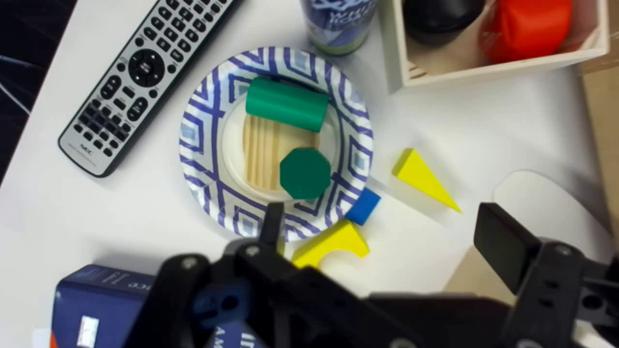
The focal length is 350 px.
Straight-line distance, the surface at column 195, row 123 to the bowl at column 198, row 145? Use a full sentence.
The distance separating the surface at column 195, row 123 and the bowl at column 198, row 145 is roughly 1.9 centimetres.
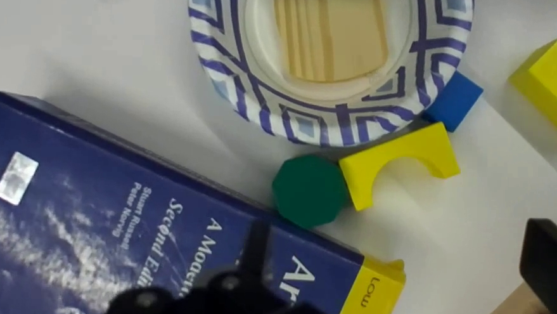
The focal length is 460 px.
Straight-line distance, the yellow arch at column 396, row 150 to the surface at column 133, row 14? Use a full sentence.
The distance separating the yellow arch at column 396, row 150 and the surface at column 133, row 14 is roughly 18.0 centimetres.
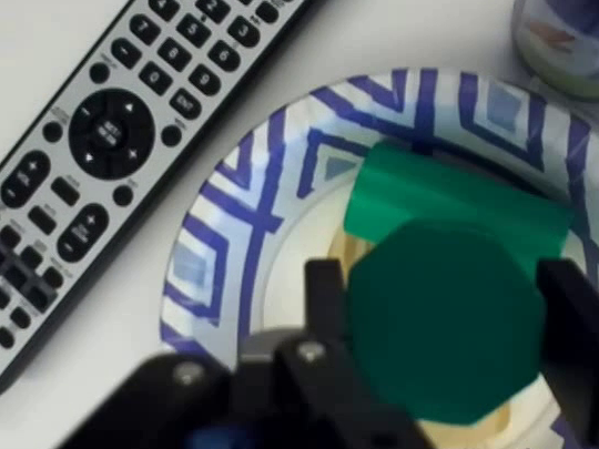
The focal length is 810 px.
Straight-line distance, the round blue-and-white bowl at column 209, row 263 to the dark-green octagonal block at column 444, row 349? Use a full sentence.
The distance separating the round blue-and-white bowl at column 209, row 263 and the dark-green octagonal block at column 444, row 349 is roughly 10.2 centimetres.
